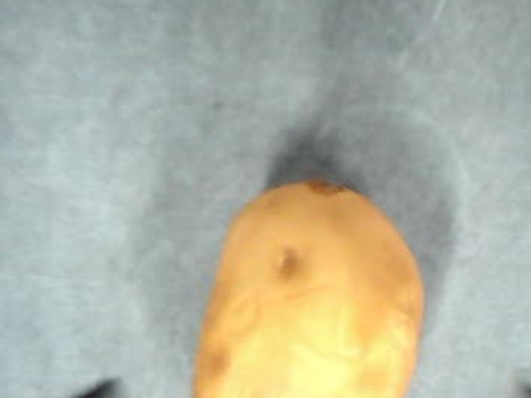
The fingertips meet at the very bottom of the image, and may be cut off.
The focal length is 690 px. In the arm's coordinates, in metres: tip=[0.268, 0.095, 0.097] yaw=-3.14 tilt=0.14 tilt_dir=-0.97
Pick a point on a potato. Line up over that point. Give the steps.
Potato: at (307, 351)
Going straight down, the gripper lands at: (334, 334)
Error right in the picture ~ -0.007 m
Error up in the picture ~ -0.003 m
Picture right, in the arm's axes = (cos(yaw), sin(yaw)) = (cos(-3.14), sin(-3.14)) = (-1.000, -0.002)
Picture up, in the arm's axes = (-sin(yaw), cos(yaw)) = (0.002, -1.000)
Move = error right * picture right + error up * picture up = -0.007 * (-1.000, -0.002) + (-0.003) * (0.002, -1.000) = (0.007, 0.003) m
Goal = tip + move = (0.268, 0.095) + (0.007, 0.003) = (0.275, 0.098) m
Distance to move = sqrt(0.007**2 + 0.003**2) = 0.008 m
Lined up to begin with (within 0.02 m)? 0.008 < 0.02, so yes
